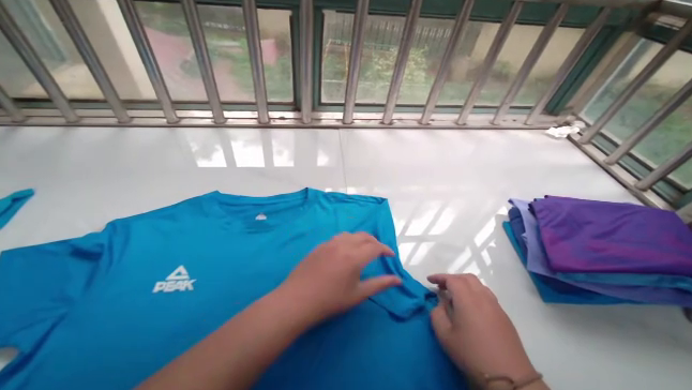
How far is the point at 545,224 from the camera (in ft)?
1.658

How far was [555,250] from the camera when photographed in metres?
0.479

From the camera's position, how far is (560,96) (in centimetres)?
85.1

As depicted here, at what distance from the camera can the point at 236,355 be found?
351 millimetres

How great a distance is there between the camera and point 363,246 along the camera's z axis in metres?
0.461

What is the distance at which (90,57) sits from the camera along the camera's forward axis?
59.1cm

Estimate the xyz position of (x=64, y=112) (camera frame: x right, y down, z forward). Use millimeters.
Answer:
(-605, -234, 719)

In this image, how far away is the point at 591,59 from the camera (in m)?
0.730

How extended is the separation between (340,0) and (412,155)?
56.8cm

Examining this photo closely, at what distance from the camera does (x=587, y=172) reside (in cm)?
79.6

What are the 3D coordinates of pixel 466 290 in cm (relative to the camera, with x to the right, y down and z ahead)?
(15.2, 15.1, 45.8)

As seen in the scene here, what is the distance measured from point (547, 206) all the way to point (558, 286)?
146 millimetres

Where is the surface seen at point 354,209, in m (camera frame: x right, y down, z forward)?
(0.018, 0.032, 0.634)

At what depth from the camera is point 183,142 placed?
2.545 feet
